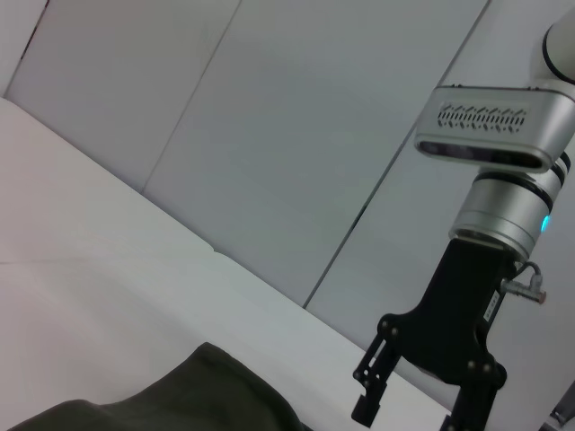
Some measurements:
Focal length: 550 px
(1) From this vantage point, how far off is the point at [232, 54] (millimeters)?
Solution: 942
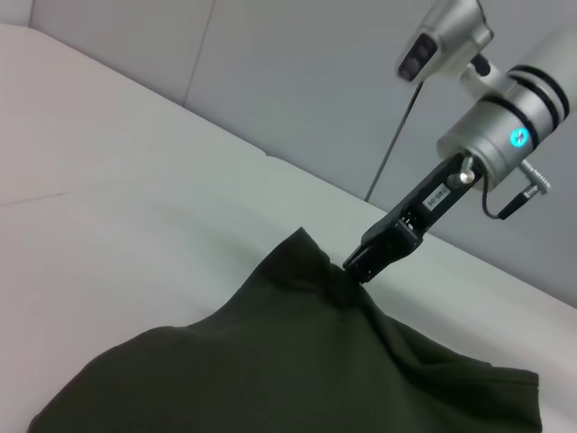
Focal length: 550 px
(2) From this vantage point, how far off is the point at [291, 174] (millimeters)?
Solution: 864
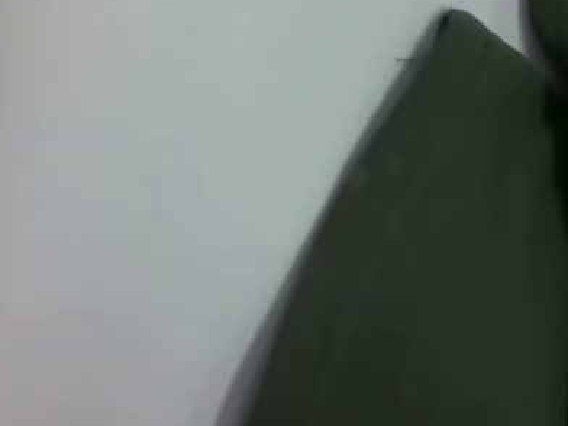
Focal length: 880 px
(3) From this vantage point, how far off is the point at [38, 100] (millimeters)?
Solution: 180
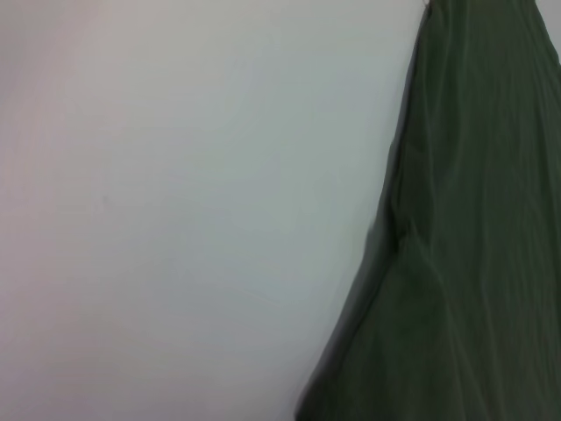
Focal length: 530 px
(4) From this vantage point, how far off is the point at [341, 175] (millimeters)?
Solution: 233
